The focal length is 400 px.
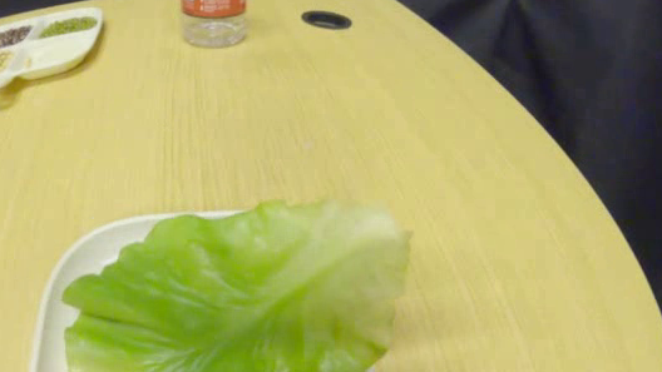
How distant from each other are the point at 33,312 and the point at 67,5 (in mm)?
509

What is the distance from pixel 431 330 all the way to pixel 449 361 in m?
0.019

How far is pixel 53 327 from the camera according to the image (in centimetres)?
12.6

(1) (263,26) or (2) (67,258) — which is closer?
(2) (67,258)

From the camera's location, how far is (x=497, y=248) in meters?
0.215

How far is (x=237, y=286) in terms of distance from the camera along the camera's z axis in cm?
14.2

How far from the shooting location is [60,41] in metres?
0.303

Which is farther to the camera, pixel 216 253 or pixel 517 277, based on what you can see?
pixel 517 277

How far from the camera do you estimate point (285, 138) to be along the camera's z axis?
0.832 feet

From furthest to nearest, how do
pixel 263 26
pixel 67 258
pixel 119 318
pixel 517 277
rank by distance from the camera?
pixel 263 26 > pixel 517 277 > pixel 67 258 > pixel 119 318

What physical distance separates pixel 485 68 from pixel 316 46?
1.917ft

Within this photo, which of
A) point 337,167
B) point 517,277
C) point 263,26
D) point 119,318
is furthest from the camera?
point 263,26

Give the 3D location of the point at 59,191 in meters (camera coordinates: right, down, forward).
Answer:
(-0.151, 0.001, 0.191)

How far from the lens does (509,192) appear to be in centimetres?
25.7

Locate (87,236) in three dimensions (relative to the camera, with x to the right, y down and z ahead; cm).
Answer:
(-11.2, 2.6, 16.1)

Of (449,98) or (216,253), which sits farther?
(449,98)

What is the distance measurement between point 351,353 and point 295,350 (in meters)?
0.021

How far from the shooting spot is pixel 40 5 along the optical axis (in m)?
0.473

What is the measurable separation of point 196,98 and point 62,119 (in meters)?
0.100

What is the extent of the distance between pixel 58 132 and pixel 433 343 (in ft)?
0.887

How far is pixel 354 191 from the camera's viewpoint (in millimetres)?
228

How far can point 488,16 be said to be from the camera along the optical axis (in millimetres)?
722

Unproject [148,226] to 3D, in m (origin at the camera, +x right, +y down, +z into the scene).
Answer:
(-0.084, 0.021, 0.174)
